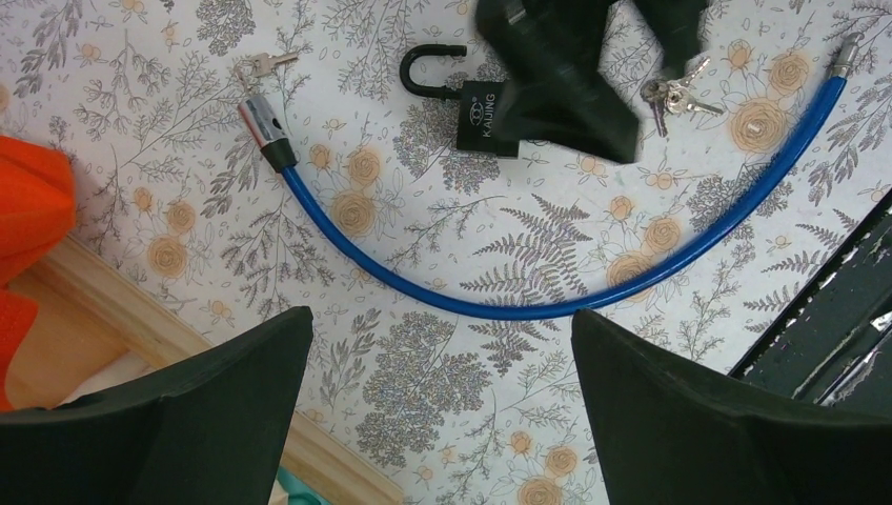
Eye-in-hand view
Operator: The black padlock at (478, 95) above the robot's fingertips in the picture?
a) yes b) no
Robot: a) yes
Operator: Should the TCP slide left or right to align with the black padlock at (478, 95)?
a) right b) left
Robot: a) right
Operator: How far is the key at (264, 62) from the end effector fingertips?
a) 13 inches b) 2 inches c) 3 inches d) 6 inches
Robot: a) 13 inches
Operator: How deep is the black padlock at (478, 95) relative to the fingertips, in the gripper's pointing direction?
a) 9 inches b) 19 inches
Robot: a) 9 inches
